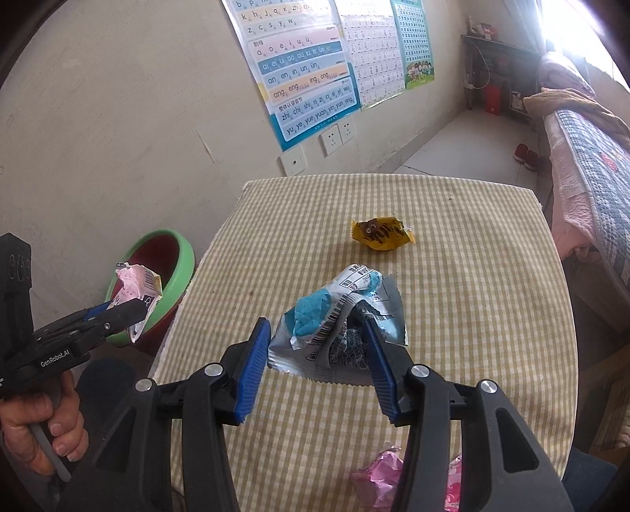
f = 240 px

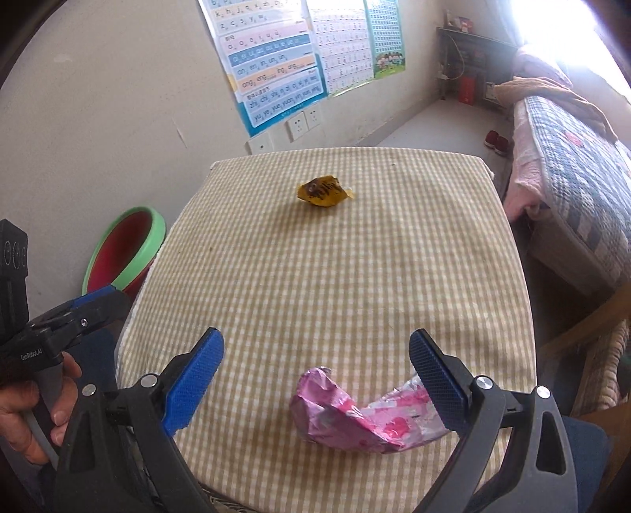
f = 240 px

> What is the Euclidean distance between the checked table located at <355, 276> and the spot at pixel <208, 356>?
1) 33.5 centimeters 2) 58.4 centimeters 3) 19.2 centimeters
3
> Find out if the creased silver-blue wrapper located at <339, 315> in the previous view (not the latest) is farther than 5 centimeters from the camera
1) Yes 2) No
1
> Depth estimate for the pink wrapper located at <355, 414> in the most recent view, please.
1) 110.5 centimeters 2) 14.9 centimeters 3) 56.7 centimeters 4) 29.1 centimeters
2
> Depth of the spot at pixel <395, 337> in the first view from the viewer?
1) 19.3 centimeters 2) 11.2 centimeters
2
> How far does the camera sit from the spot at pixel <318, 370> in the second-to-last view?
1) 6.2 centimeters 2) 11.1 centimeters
2
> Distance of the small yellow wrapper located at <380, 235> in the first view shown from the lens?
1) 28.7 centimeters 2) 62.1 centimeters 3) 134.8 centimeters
1
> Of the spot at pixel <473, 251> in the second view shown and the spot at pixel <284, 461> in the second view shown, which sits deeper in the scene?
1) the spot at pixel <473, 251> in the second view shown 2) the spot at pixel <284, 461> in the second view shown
1
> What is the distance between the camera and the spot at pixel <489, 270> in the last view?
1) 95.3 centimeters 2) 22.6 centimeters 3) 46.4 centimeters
2
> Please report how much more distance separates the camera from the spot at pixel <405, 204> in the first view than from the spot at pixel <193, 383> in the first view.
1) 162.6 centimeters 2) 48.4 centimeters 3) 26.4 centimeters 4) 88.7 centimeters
3
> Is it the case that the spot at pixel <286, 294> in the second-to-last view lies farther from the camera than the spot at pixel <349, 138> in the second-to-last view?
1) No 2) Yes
1
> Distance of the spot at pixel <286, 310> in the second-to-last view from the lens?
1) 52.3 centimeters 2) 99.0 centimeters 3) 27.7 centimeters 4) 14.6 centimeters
3
